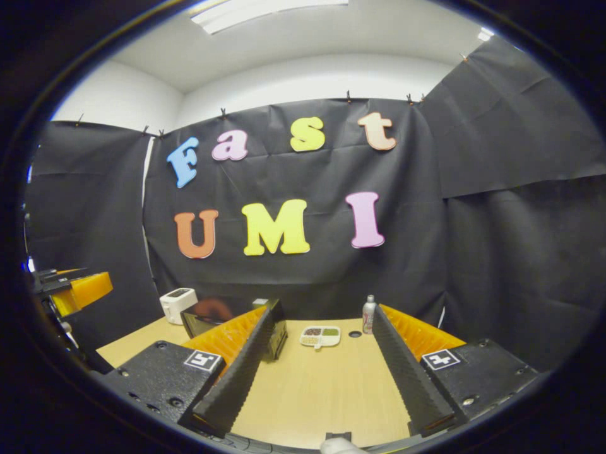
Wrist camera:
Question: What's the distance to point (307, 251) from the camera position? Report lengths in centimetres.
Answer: 92.8 cm

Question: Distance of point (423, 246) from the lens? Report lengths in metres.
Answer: 0.831 m

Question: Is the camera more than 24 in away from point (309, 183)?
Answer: Yes

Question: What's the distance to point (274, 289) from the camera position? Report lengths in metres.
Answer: 0.941 m

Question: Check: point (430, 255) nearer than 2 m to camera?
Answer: Yes

